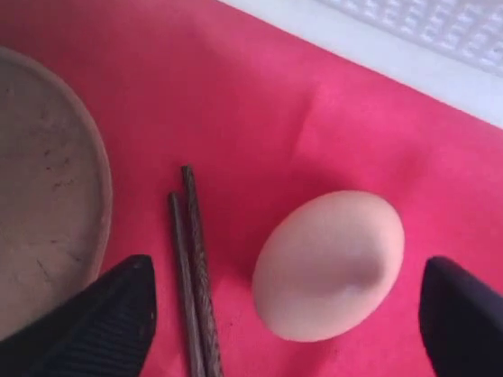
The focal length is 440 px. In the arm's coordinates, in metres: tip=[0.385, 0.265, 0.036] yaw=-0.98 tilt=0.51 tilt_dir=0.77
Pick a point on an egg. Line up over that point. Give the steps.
Egg: pixel (329, 263)
Where the gripper would land: (290, 274)
Error right in the picture: about 0.012 m
Error up in the picture: about 0.004 m
Picture right, in the arm's axes = (cos(yaw), sin(yaw)) = (cos(-0.98), sin(-0.98)) = (0.557, -0.830)
Picture up, in the arm's axes = (-sin(yaw), cos(yaw)) = (0.830, 0.557)
Move = error right * picture right + error up * picture up = 0.012 * (0.557, -0.830) + 0.004 * (0.830, 0.557) = (0.010, -0.008) m
Goal = tip + move = (0.385, 0.265) + (0.010, -0.008) = (0.395, 0.257) m
Distance to move = sqrt(0.010^2 + (-0.008)^2) = 0.013 m
Lined up to begin with (within 0.02 m)? 0.013 < 0.02, so yes
